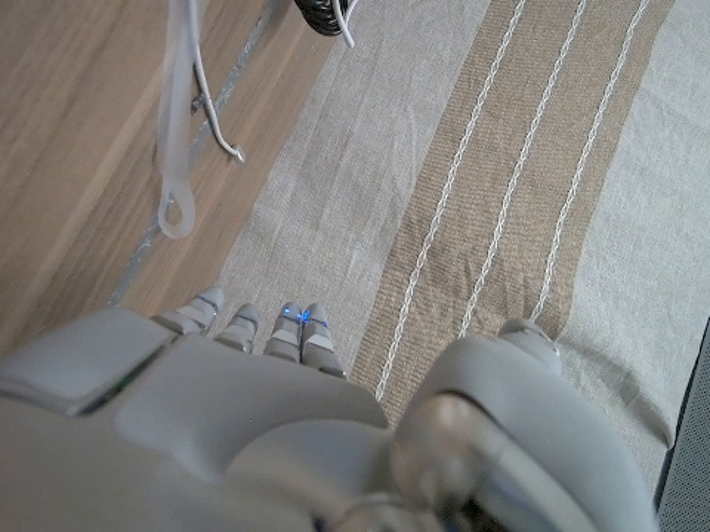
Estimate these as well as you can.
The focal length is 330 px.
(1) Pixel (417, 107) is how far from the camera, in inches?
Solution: 23.5 inches
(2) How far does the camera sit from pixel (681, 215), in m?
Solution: 0.670 meters
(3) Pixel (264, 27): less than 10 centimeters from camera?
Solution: no
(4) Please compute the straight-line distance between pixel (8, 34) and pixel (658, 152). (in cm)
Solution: 90.2 centimeters
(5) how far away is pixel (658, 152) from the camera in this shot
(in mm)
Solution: 675 millimeters
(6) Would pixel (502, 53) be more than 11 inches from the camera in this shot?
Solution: yes
